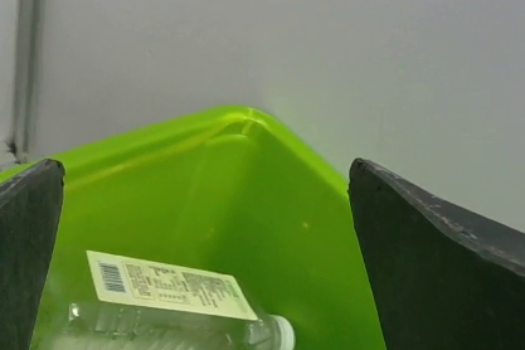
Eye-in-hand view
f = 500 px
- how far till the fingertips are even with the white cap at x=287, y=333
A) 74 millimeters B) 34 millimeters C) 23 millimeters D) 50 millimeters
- D
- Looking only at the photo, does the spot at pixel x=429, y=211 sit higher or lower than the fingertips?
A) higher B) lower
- B
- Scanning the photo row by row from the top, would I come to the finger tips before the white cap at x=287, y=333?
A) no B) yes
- B
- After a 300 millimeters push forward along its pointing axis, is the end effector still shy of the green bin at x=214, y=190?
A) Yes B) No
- B
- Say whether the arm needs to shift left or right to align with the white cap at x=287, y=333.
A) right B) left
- A
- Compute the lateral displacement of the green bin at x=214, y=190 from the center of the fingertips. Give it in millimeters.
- 4 millimeters to the right
